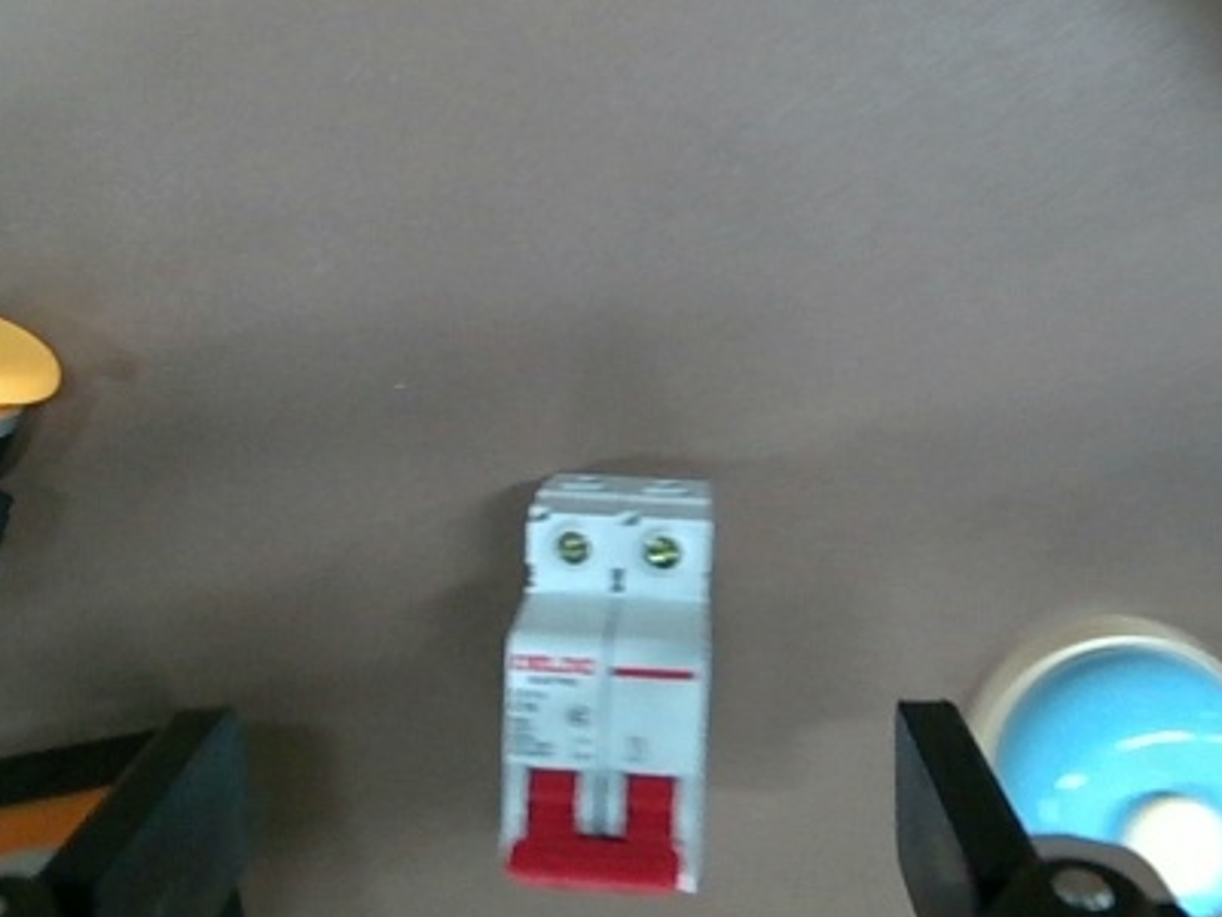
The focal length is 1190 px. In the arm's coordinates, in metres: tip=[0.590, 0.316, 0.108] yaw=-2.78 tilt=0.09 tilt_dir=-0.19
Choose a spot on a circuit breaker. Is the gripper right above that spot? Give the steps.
Circuit breaker: at (609, 680)
Where the gripper would land: (611, 586)
Gap right in the picture ≈ 0.001 m
Gap up in the picture ≈ -0.011 m
Picture right, in the arm's axes = (cos(yaw), sin(yaw)) = (cos(-2.78), sin(-2.78)) = (-0.935, -0.354)
Picture up, in the arm's axes = (-sin(yaw), cos(yaw)) = (0.354, -0.935)
Move = gap right * picture right + gap up * picture up = 0.001 * (-0.935, -0.354) + (-0.011) * (0.354, -0.935) = (-0.005, 0.010) m
New position = tip + move = (0.590, 0.316) + (-0.005, 0.010) = (0.585, 0.326) m
Distance to move = sqrt((-0.005)^2 + 0.010^2) = 0.011 m
Lined up (within 0.02 m)? 0.011 < 0.02, so yes
